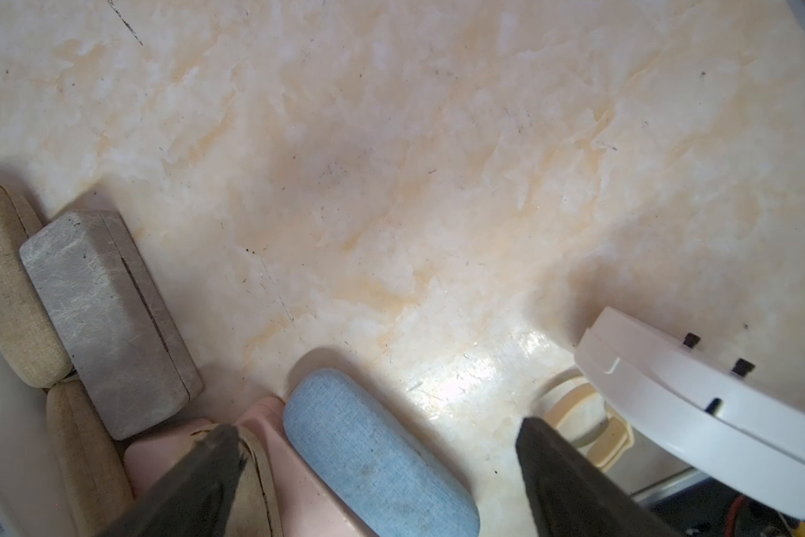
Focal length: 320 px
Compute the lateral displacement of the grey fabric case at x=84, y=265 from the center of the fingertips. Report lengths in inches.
Best guess: 8.7 in left.
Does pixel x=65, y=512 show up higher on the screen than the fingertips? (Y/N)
N.
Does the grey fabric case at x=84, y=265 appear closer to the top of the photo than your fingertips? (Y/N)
Y.
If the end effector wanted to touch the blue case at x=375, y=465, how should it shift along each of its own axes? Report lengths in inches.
Shift 0.1 in left, 4.8 in down and 3.0 in forward.
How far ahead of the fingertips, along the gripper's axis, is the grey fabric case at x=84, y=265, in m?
About 0.150 m along the axis.
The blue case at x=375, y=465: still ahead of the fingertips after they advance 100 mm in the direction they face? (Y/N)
N
